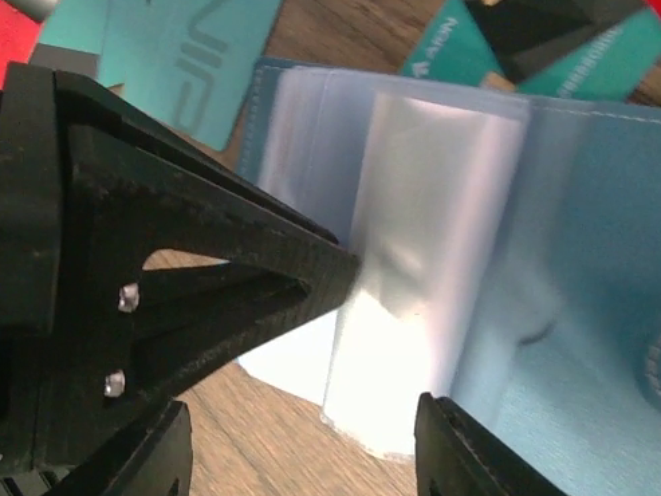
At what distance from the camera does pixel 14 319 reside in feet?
0.206

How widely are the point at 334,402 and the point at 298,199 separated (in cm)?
6.2

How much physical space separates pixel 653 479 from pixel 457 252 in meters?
0.071

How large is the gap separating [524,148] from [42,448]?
0.130 meters

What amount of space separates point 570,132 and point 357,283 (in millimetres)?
66

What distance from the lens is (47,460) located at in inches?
3.77

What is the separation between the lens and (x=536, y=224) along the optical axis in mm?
137

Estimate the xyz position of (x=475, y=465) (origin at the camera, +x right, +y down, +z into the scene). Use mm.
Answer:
(19, 29, 71)

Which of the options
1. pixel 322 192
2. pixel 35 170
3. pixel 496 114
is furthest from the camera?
pixel 322 192

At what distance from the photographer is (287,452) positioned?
7.23 inches

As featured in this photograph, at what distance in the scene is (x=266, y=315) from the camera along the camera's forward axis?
0.125 metres

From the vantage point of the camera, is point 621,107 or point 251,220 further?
point 621,107

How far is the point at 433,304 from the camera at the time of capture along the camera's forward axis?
0.434ft

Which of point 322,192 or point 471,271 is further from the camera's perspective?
point 322,192

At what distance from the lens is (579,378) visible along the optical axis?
133 mm

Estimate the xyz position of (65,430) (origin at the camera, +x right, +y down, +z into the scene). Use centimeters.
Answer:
(-5.0, 3.4, 9.4)

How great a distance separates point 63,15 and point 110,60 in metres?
0.036

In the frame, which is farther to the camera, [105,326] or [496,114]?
[496,114]

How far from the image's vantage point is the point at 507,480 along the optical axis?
2.58 inches

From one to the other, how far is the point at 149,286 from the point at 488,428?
0.097 meters

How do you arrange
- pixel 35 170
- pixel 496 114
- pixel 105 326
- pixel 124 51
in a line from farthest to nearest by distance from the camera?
1. pixel 124 51
2. pixel 496 114
3. pixel 105 326
4. pixel 35 170

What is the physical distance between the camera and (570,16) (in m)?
0.136

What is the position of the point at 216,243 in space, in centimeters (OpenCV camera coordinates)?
(-2.2, -0.1, 9.8)
